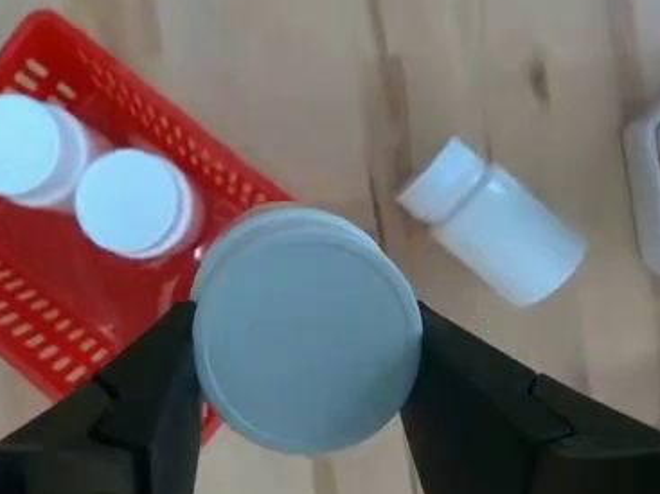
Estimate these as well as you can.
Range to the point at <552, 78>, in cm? Roughly 28.3cm.
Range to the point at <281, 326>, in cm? Roughly 8.9cm.
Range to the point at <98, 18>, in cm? Roughly 26.1cm.
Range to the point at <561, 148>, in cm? Roughly 28.3cm.
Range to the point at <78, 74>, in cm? Roughly 23.2cm.
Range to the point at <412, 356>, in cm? Roughly 9.2cm.
